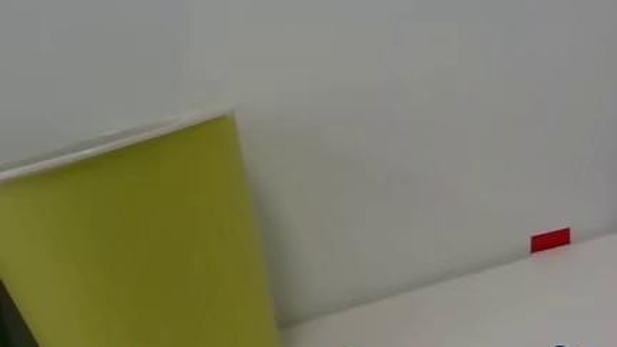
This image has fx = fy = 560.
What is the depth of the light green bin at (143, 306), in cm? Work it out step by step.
Actual size ≈ 16.8 cm
Edges: (27, 325), (266, 274)
Size in the image = √((266 - 27)² + (325 - 274)²) = 244 px
Depth = focal length · actual size / size in the image = 560 · 16.8 / 244 = 38.6 cm
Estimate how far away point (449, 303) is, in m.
0.529
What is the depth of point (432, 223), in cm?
56.5
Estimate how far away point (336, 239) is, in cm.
55.4
